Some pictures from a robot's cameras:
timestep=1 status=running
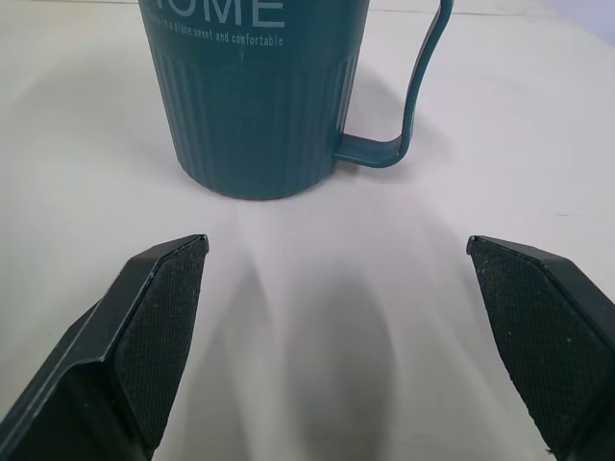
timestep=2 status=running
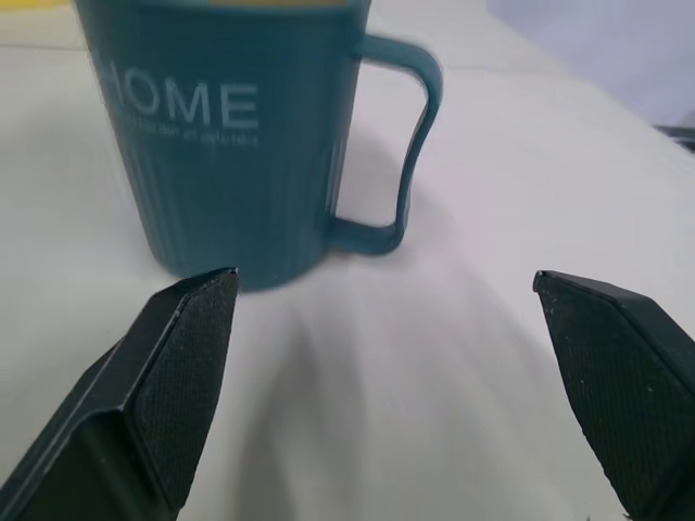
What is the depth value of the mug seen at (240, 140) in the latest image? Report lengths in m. 0.110
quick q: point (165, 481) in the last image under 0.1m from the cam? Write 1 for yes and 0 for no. 1
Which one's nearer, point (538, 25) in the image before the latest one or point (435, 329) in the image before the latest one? point (435, 329) in the image before the latest one
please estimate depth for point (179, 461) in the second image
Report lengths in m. 0.067
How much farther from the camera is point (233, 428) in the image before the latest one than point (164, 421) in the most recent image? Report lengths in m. 0.036
